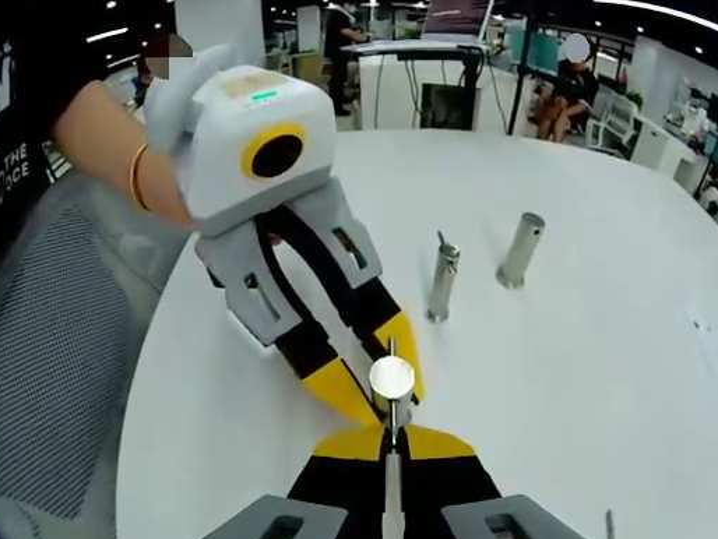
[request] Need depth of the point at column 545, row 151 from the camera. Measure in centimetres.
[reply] 46.6 cm.
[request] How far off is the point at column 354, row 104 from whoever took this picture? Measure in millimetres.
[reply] 3273 mm.
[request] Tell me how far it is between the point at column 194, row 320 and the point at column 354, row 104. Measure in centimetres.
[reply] 370.5 cm.
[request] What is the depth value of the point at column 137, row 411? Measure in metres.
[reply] 0.164 m.
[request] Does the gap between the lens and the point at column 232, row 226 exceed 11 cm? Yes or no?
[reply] Yes.
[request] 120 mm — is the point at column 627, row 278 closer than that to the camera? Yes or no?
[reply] No.
